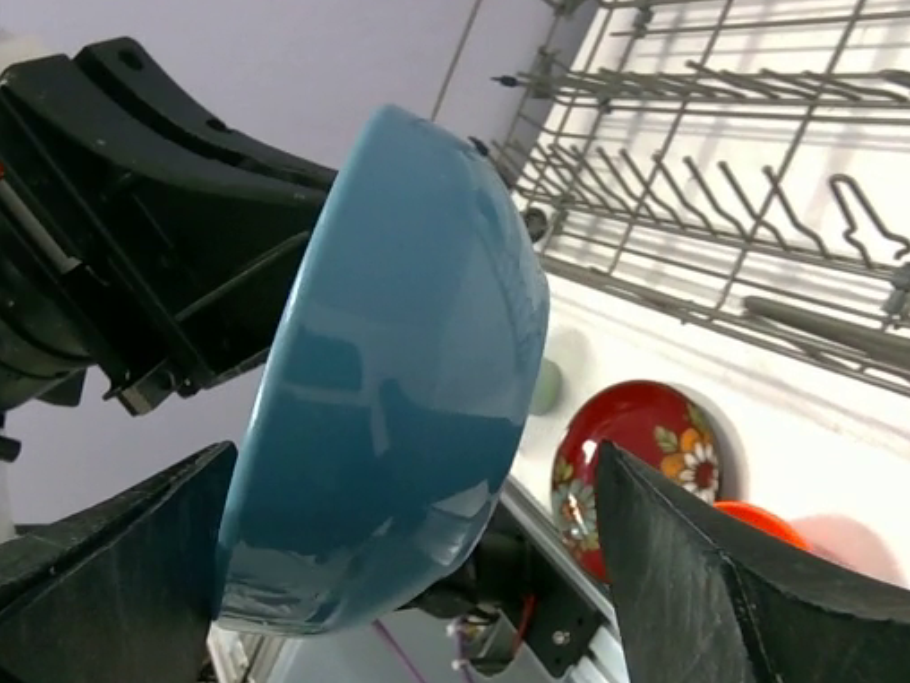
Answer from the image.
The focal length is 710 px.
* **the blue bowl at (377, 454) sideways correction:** 0.4 cm left
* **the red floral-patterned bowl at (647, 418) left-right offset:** 16.5 cm right
